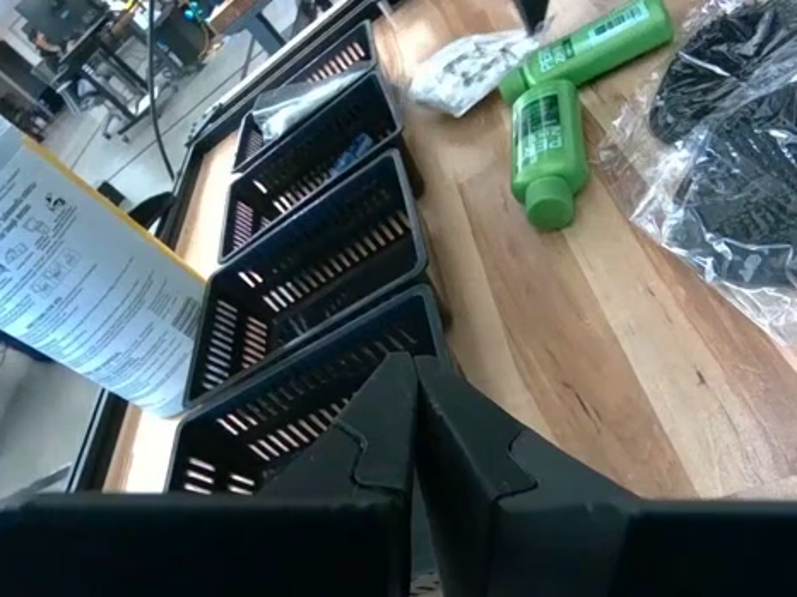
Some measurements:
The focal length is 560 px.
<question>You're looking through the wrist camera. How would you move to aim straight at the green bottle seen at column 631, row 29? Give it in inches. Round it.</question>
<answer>Move the gripper 5 inches right and 4 inches up.</answer>
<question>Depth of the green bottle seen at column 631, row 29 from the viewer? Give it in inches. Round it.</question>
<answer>About 12 inches.</answer>
